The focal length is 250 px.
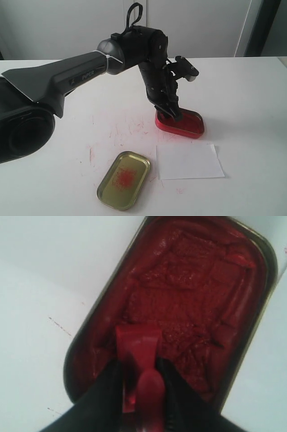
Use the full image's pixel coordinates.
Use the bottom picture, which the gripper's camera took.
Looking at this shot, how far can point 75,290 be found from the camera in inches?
6.78

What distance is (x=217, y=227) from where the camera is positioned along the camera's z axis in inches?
5.75

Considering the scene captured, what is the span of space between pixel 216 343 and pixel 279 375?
0.181 feet

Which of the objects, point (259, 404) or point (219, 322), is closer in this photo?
point (219, 322)

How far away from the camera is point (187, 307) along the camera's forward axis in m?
0.15

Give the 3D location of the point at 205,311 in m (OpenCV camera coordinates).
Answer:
(0.038, -0.008, 0.154)

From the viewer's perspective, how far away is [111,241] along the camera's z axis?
167 mm

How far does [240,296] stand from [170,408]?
0.10 meters

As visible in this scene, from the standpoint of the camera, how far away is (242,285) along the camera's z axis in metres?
0.15

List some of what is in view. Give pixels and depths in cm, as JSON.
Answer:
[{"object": "red oval ink tin", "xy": [186, 287], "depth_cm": 15.2}, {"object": "red stamp", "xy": [139, 352], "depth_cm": 10.9}]

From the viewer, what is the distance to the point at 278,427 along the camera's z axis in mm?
176

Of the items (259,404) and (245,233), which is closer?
(245,233)

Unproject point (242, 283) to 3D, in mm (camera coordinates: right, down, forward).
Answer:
(59, -24, 150)

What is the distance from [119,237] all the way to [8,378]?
13.2 cm

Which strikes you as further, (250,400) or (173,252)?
(250,400)

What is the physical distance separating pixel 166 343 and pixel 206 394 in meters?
0.04

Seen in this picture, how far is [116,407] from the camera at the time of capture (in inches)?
3.20

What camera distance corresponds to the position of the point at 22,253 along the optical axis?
0.17 metres
